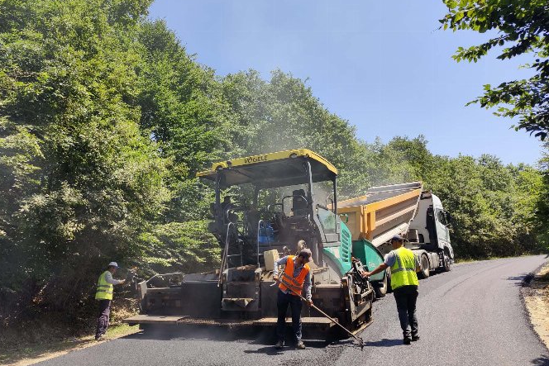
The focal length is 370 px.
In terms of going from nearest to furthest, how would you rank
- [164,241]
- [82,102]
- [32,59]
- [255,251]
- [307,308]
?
1. [307,308]
2. [255,251]
3. [82,102]
4. [32,59]
5. [164,241]

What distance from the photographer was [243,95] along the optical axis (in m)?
24.4

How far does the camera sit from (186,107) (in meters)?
16.0

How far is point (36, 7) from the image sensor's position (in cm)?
1497

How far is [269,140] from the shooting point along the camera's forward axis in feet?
68.7

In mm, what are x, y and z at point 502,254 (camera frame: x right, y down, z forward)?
(20296, 6416, 33201)

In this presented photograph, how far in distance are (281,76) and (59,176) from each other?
66.3ft

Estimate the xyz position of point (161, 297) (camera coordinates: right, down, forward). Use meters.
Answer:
(-2.07, 2.10, 6.69)

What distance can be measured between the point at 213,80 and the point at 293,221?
64.7ft

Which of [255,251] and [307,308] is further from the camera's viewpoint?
[255,251]

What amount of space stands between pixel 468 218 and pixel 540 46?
28.7m

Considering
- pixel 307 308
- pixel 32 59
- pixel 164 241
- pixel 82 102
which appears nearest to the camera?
pixel 307 308

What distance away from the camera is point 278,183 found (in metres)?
7.47

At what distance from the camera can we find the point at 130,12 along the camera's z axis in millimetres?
24387

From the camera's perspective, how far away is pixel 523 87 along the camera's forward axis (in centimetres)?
487

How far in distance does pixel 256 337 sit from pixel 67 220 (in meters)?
4.38

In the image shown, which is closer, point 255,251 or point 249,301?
point 249,301

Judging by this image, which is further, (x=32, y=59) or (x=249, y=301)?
(x=32, y=59)

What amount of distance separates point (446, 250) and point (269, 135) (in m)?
10.9

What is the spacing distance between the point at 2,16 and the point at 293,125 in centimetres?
1443

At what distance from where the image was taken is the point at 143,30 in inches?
852

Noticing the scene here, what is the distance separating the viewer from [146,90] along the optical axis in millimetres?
15619

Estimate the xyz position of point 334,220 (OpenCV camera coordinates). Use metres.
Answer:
(1.13, 0.70, 6.97)
